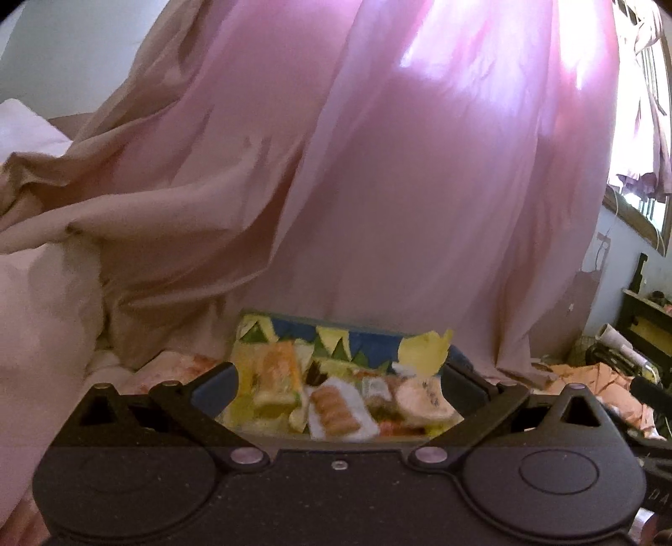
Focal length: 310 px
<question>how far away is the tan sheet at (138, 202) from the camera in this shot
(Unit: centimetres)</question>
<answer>Approx. 27.4 centimetres.</answer>
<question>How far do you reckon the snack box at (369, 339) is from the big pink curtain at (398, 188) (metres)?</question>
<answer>Approx. 0.265 metres.</answer>
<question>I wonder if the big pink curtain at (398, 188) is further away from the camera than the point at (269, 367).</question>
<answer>Yes.</answer>
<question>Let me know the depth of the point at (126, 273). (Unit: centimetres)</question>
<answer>Approx. 34.0 centimetres.</answer>
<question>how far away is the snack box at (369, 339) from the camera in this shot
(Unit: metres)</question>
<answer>Approx. 0.509 metres.</answer>
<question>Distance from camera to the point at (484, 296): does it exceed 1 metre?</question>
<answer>No.</answer>
